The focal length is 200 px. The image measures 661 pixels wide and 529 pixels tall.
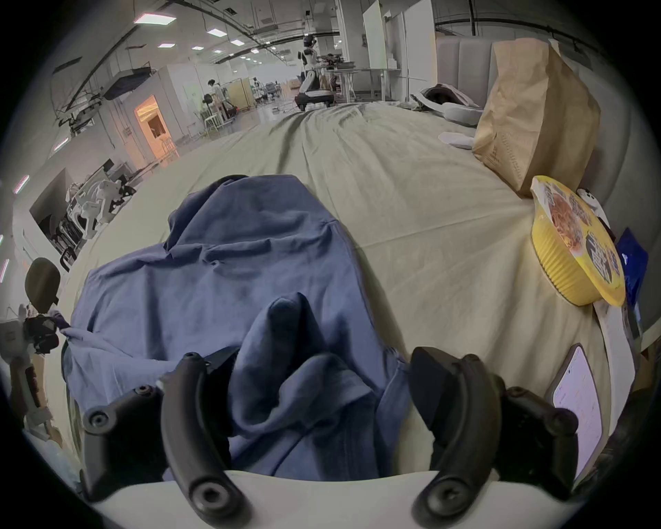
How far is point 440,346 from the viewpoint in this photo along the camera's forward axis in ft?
0.360

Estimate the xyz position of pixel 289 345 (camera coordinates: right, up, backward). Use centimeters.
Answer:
(-2.2, -4.3, -9.7)

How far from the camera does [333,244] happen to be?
0.550ft

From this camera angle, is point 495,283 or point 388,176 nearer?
point 495,283

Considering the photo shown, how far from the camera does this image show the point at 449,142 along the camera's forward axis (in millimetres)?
288

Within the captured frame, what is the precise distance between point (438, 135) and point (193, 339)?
519mm

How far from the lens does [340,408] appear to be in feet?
0.267

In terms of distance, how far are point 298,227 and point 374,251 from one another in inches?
2.95

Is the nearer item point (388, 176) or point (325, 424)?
point (325, 424)

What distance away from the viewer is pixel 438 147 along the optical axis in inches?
11.06

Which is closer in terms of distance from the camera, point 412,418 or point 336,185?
point 412,418

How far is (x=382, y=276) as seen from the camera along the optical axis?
0.149 metres

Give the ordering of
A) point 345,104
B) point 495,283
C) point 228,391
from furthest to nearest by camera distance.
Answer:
point 345,104, point 495,283, point 228,391

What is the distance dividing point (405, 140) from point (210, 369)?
1.373 ft

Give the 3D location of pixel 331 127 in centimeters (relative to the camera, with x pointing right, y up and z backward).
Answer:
(0.1, 33.4, -40.1)

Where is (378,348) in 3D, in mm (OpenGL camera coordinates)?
(27, -48, -104)

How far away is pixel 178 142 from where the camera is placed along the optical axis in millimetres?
4258

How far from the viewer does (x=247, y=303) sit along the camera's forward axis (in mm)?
149

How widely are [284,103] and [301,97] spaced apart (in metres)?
1.853

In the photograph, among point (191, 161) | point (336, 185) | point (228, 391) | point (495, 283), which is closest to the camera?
point (228, 391)

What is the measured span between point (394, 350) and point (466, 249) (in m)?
0.114

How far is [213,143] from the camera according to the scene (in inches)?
22.91

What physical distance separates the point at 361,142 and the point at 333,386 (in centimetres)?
36.8
